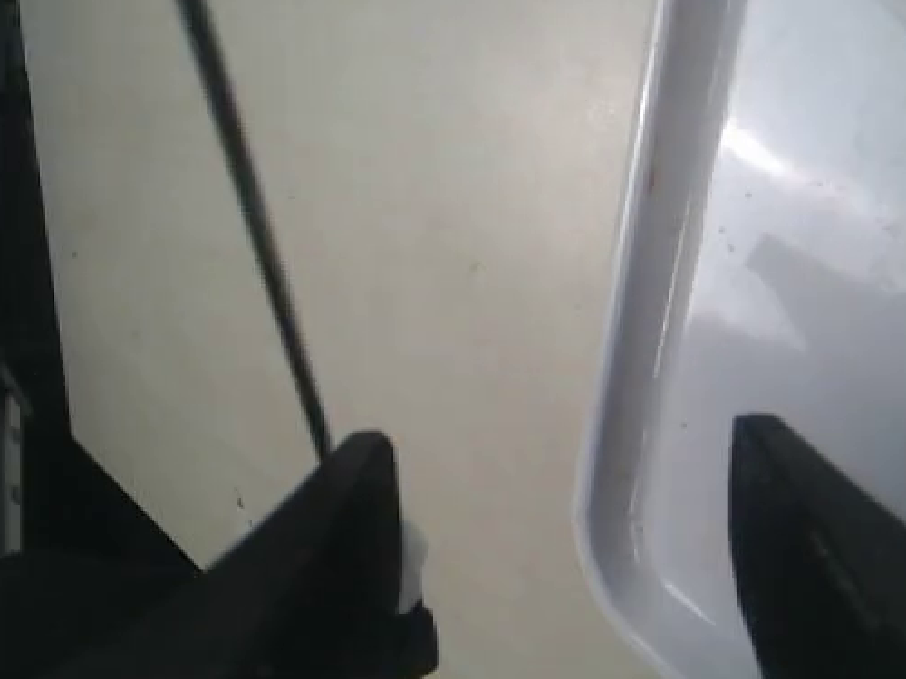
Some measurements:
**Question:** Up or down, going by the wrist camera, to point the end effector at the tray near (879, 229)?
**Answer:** up

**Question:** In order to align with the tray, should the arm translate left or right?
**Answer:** right

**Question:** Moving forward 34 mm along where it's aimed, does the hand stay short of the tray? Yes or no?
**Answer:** yes

